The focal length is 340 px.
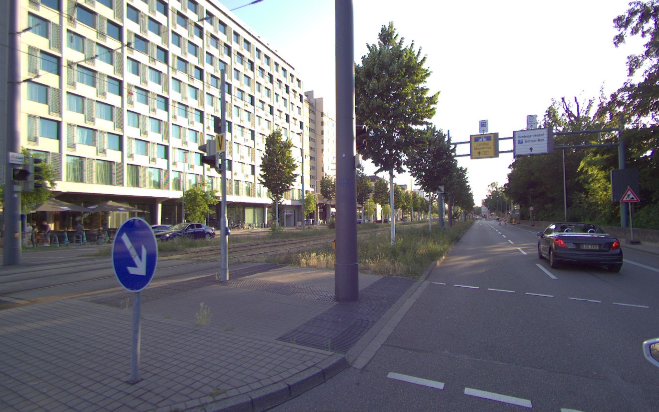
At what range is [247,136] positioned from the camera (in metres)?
55.7

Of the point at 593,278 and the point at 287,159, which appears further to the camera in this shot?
the point at 287,159

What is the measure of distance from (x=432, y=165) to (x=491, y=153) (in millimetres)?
6525

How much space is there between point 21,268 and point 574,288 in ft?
46.7

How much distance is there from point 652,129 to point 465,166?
63.8 feet

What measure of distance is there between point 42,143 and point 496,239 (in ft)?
121

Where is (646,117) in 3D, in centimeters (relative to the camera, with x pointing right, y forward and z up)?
(2113, 2274, 587)

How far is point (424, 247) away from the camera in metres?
12.0

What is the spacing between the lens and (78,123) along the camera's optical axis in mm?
32271

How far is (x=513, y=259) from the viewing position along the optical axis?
1197cm

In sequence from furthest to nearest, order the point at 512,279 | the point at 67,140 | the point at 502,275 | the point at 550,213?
the point at 550,213, the point at 67,140, the point at 502,275, the point at 512,279

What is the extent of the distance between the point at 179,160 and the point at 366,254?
38.0 meters

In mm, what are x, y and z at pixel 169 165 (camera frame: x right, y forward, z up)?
(-19841, 41176, 5033)

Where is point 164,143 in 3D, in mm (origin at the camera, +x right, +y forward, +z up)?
(-20367, 41050, 7605)

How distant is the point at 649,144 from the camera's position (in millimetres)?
18557

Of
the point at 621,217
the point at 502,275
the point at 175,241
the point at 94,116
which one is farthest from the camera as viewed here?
the point at 94,116

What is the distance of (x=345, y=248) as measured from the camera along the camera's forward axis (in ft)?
19.7

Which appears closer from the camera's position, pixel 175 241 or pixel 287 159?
pixel 175 241

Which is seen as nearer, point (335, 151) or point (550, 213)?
point (335, 151)

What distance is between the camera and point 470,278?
850 centimetres

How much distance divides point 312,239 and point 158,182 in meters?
28.7

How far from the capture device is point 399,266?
8907 mm

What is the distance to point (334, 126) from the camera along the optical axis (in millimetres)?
6022
